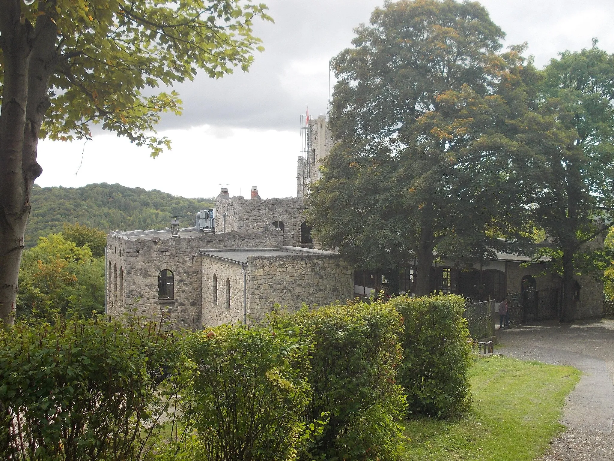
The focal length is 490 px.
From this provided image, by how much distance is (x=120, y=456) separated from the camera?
4.55 meters

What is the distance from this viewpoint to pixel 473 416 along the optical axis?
951 cm

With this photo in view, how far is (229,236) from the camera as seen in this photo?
25.7 m

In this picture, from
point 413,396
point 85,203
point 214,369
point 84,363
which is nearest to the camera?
point 84,363

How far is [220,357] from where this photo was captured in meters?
5.45

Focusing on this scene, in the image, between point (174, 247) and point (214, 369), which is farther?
point (174, 247)

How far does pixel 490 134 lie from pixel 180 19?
13.6 meters

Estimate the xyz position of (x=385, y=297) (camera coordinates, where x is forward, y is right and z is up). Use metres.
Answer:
(19.70, 3.18, -2.70)

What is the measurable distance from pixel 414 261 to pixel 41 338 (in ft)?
66.7

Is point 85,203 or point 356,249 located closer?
point 356,249

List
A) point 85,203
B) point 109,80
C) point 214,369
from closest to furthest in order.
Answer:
point 214,369 < point 109,80 < point 85,203

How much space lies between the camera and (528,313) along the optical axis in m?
23.6

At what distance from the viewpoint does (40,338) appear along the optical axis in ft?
13.5

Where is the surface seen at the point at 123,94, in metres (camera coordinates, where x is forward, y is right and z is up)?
(7.44, -2.81, 2.07)

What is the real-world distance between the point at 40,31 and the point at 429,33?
54.6 feet

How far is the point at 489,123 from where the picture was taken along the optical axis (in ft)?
60.5

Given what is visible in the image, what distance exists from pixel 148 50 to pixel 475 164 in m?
13.6

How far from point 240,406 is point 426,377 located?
528 centimetres

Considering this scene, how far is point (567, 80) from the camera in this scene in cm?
2273

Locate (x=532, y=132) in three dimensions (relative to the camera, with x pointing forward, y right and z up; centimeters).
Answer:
(1809, 836, 364)

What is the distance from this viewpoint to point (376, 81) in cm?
2003

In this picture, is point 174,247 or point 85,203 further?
point 85,203

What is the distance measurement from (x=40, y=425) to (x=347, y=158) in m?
17.1
